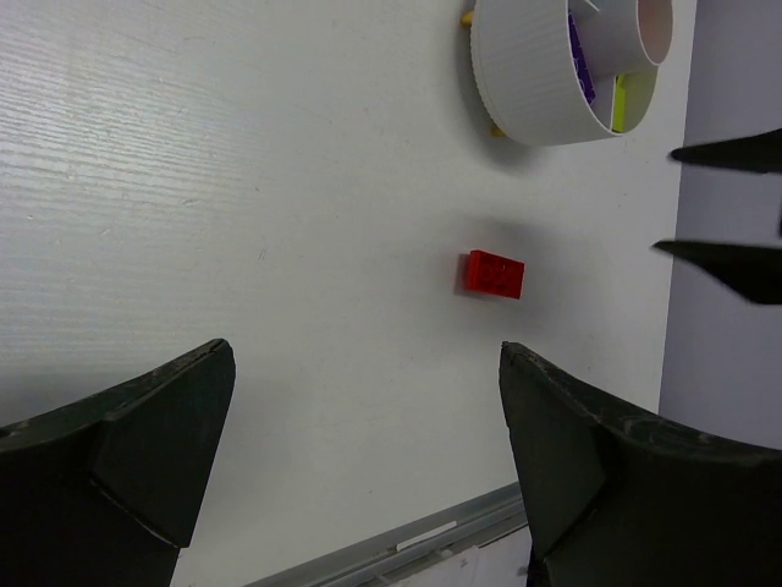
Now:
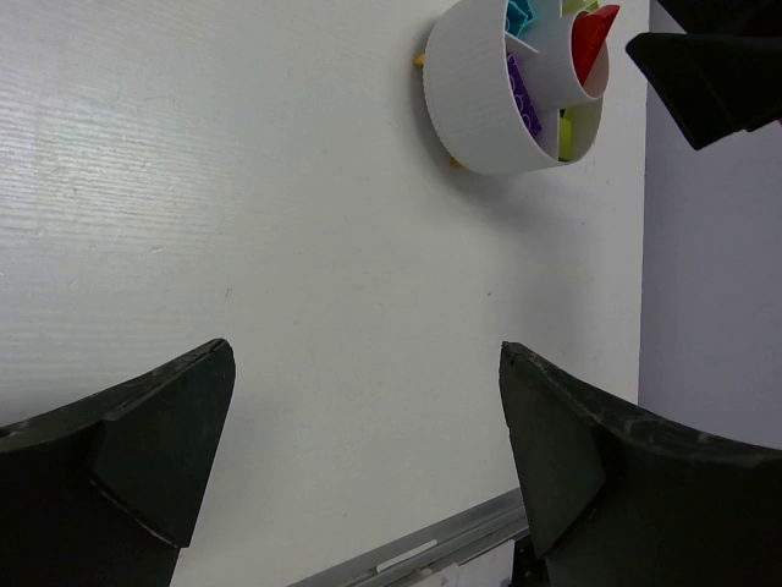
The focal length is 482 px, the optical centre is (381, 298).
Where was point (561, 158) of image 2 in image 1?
[614, 129]
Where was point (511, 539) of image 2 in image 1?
[527, 526]
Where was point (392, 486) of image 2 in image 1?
[417, 464]
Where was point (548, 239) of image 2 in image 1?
[583, 219]
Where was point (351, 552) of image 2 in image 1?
[373, 528]
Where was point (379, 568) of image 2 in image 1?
[399, 546]
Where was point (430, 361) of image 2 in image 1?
[461, 338]
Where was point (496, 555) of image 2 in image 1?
[515, 540]
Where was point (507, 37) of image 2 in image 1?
out of view
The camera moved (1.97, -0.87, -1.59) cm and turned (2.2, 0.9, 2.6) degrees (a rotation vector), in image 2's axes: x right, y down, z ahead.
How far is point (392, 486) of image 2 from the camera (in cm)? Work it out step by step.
In image 1: (417, 464)
Lens distortion: small
With the camera's turn undone = (417, 464) rotated by (-2.2, -0.9, -2.6) degrees = (418, 483)
Disparity in x = 418 - 392 = 26 px
Pixels from centre = 418 - 381 = 37 px
Depth = (focal length × move right - pixels from centre × move ahead) / disparity = (482 × 1.97 - 37 × (-1.59)) / 26 = (949.54 - (-58.83)) / 26 = 1008.37 / 26 = 38.8 cm
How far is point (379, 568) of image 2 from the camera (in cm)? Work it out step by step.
In image 1: (399, 546)
Lens distortion: small
With the camera's turn undone = (399, 546) rotated by (-2.2, -0.9, -2.6) degrees = (404, 569)
Disparity in x = 404 - 379 = 25 px
Pixels from centre = 404 - 381 = 23 px
Depth = (focal length × move right - pixels from centre × move ahead) / disparity = (482 × 1.97 - 23 × (-1.59)) / 25 = (949.54 - (-36.57)) / 25 = 986.11 / 25 = 39.4 cm
